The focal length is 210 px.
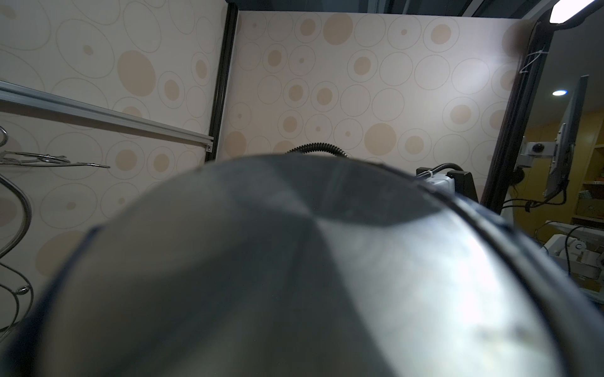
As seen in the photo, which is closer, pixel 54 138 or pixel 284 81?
pixel 54 138

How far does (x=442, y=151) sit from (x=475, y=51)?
29.7 centimetres

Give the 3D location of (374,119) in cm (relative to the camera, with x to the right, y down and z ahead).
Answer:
(26.0, -22.5, 73.2)

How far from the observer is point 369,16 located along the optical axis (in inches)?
28.15

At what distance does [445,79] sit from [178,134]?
0.882m

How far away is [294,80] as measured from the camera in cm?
79.5

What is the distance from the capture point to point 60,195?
0.473 metres

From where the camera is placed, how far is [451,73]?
0.667 meters

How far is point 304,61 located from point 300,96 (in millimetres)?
119

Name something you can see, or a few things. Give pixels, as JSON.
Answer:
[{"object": "silver lid", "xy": [294, 277]}]

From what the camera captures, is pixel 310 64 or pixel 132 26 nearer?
pixel 132 26

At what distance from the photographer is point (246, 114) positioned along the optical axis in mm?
858

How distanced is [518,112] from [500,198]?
23.6cm

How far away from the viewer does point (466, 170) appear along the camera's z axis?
2.213ft

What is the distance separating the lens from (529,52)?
23.79 inches

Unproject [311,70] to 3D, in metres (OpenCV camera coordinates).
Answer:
(0.044, -0.407, 0.776)

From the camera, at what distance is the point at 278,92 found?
81.5 cm
